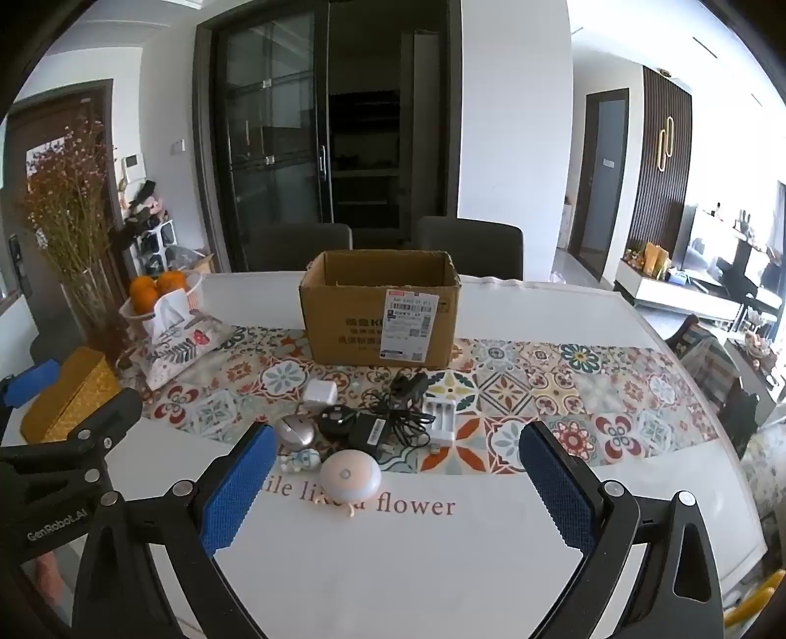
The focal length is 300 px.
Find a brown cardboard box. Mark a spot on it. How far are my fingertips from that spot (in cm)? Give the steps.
Where the fingertips would meet: pixel (399, 422), depth ≈ 12.9 cm
Brown cardboard box: pixel (334, 316), depth ≈ 45.2 cm
Ahead = object depth − fingertip depth = 45.2 − 12.9 = 32.3 cm
Right of the fingertips ≈ -9.7 cm
Down from the fingertips ≈ -7.0 cm
Distance = √(ahead² + right² + down²) = √(32.3² + (-9.7)² + (-7.0)²) = 34.4 cm
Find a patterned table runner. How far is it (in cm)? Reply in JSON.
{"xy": [612, 404], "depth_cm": 42.4}
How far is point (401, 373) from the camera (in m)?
0.503
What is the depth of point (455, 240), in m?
0.957
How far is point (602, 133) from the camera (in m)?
2.446
